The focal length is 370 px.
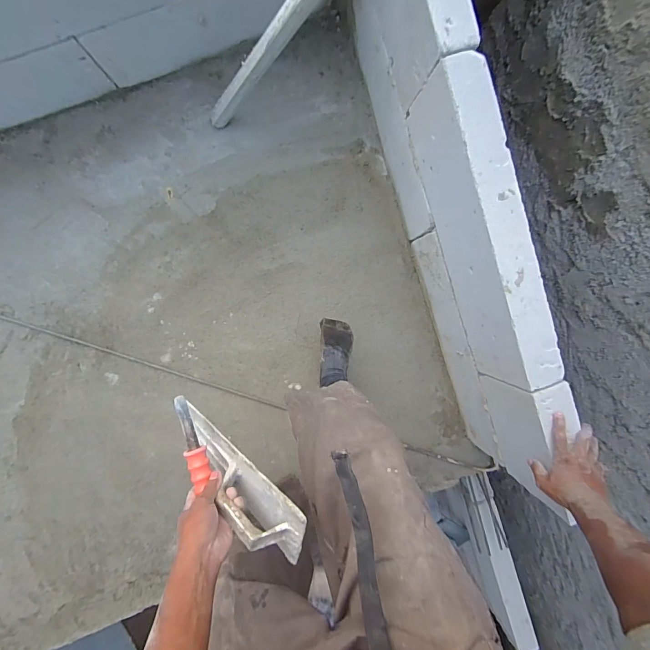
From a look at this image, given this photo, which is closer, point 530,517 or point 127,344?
point 127,344

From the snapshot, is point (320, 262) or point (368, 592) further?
point (320, 262)

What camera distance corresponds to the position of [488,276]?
684 millimetres

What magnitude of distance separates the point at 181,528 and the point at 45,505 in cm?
81.7

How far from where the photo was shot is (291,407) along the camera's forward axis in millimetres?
798

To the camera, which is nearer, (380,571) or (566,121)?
(380,571)

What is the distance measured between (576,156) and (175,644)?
1245mm

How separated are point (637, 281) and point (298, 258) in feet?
2.841

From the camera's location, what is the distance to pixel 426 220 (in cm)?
86.4

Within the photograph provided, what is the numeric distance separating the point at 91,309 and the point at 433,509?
61.78 inches

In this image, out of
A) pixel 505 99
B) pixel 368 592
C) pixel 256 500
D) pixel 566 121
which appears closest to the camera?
pixel 368 592

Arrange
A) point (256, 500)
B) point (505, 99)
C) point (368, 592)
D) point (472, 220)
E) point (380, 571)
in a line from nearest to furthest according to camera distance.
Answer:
point (368, 592), point (380, 571), point (256, 500), point (472, 220), point (505, 99)

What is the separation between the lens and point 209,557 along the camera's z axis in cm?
46.2

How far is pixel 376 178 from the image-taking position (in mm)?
1022

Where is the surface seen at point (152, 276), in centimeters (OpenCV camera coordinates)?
(-47.5, -13.2, 100.6)

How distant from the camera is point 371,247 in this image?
1.035 metres

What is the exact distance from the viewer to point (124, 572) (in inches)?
40.59

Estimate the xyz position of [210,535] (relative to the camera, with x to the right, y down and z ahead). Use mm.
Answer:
(-149, 275, 479)

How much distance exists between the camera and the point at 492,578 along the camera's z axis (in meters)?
1.323

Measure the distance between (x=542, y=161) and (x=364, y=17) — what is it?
24.61 inches

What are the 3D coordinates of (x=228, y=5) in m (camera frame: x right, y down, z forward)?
(-0.216, -0.715, 0.820)

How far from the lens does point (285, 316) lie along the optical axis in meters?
1.032

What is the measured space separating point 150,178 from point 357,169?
0.564 meters
